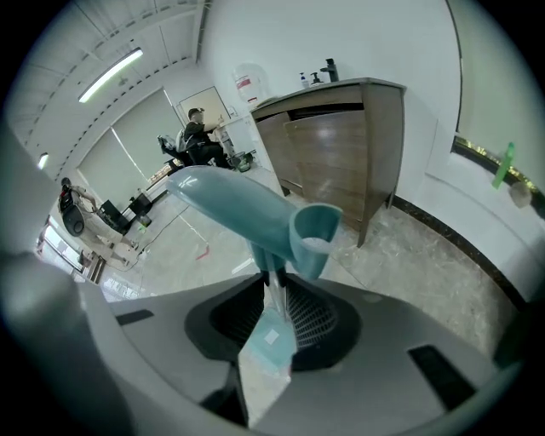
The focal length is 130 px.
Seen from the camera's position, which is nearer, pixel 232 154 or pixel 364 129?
pixel 364 129

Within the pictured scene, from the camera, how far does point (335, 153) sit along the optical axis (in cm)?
44.0

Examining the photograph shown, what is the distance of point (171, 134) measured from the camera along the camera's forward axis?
8.124 ft

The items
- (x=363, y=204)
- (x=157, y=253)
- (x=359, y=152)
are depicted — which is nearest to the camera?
(x=359, y=152)

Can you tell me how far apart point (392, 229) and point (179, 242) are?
75.78 inches

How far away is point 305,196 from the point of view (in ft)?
2.603

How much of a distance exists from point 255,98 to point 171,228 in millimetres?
1951

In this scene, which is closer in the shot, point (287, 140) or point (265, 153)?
point (287, 140)

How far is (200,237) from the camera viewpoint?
1184 millimetres

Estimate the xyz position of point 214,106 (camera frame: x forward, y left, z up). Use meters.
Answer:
(2.308, 1.410, 2.453)

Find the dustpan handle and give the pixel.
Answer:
(243, 210)

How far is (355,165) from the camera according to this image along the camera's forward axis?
0.404 m

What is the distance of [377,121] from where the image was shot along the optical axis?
0.925 feet

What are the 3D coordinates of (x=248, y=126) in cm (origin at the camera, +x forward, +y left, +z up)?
(138.7, 33.1, 106.0)

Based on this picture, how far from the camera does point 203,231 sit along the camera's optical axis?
1234 millimetres

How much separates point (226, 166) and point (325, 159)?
6.883 feet

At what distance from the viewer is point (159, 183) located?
2.864m

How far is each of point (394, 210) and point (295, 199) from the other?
0.800 m
